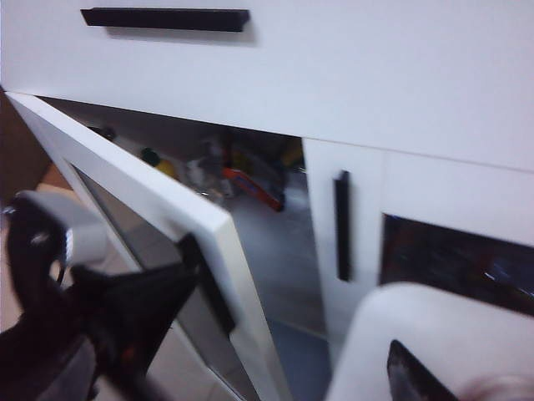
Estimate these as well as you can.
gripper has to go right for the handle at pixel x=163, y=18? (Y/N)
Answer:
N
Measured only along the gripper's pointing direction, how far away from the fingertips is the handle at pixel x=163, y=18? No need to be exact.
Answer:
About 10 inches along the axis.
Which direction along the image's vertical axis must the gripper shift to point at the handle at pixel x=163, y=18?
Answer:
Move up in the image.
